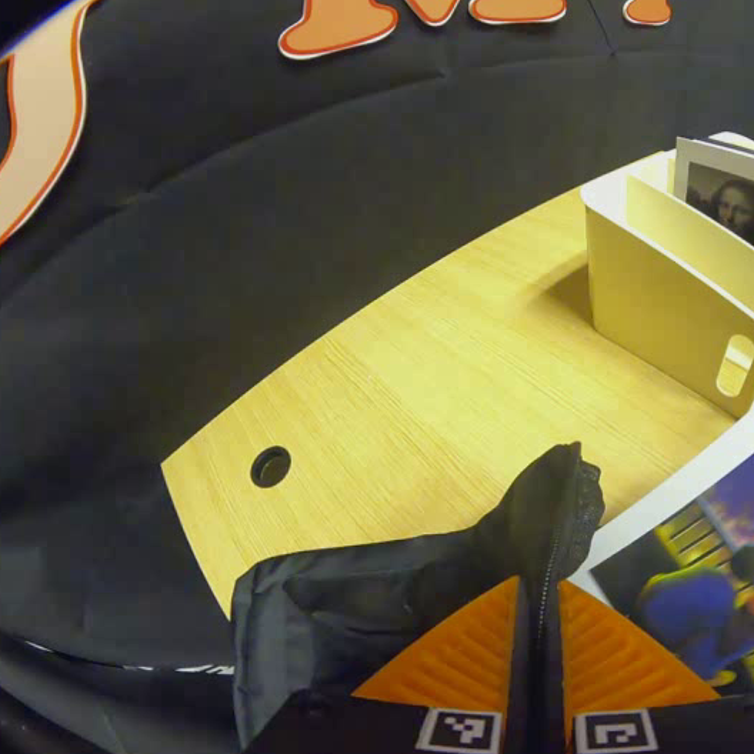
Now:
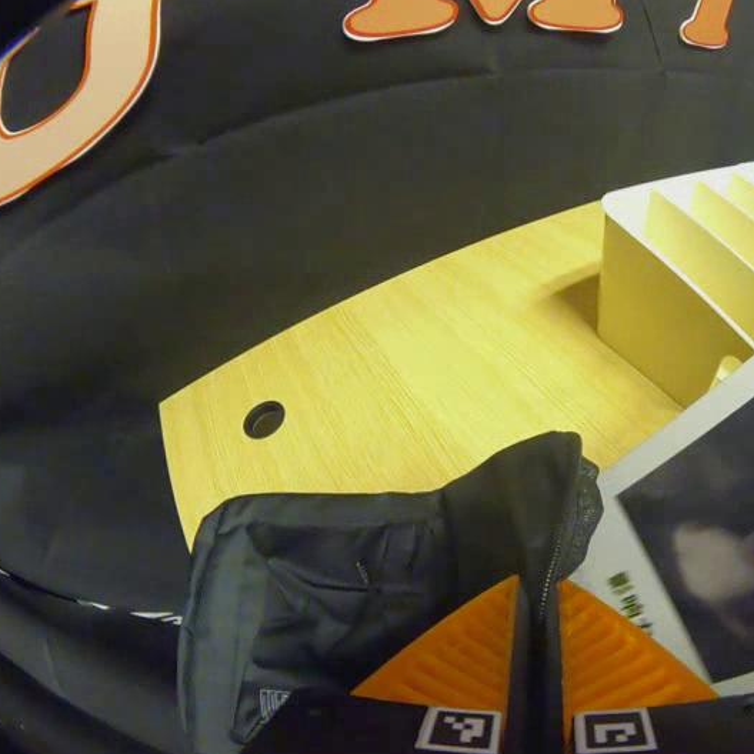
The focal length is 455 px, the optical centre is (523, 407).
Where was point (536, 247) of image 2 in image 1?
[516, 248]
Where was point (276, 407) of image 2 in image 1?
[280, 452]
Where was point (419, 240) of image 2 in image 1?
[394, 258]
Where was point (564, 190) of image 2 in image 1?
[533, 185]
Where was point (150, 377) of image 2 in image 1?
[146, 439]
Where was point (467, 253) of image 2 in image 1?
[446, 264]
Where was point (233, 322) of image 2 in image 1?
[220, 368]
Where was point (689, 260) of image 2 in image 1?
[676, 242]
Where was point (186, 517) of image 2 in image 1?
[212, 575]
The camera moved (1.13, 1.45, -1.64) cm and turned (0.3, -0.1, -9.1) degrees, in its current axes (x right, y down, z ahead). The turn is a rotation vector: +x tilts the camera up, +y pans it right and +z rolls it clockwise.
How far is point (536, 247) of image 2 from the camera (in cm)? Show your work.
Match in image 1: (516, 248)
Lens distortion: too large to triangulate
Estimated depth ≈ 66.8 cm
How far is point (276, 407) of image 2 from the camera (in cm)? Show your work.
Match in image 1: (280, 452)
Lens distortion: too large to triangulate
Estimated depth ≈ 48.2 cm
